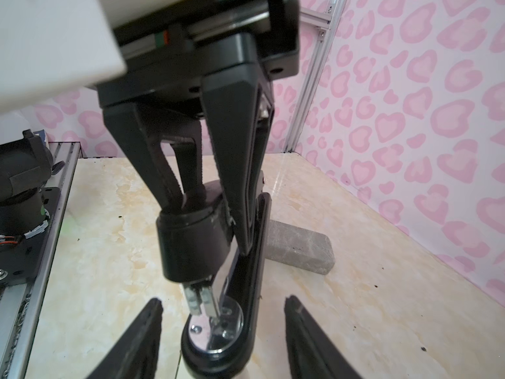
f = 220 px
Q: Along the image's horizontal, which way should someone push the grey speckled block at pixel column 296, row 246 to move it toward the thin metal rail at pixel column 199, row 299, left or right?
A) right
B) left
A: B
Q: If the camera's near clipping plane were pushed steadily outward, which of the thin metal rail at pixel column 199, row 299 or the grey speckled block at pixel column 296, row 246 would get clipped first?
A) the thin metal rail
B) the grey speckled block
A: A
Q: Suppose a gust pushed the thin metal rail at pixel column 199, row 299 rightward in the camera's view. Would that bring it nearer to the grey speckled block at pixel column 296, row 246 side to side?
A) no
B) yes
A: B
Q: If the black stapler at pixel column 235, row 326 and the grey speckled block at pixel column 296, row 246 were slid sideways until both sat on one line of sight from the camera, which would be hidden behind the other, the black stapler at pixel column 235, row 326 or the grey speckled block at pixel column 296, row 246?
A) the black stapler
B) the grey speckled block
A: B
